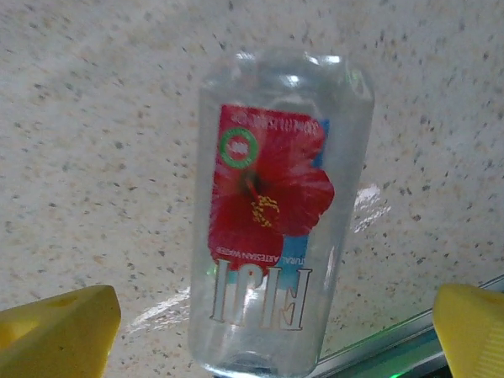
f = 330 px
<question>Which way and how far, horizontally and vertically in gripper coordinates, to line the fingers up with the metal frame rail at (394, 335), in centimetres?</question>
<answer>6.8 cm to the right, 8.7 cm down</answer>
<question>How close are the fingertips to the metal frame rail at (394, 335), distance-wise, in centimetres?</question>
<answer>12.4 cm</answer>
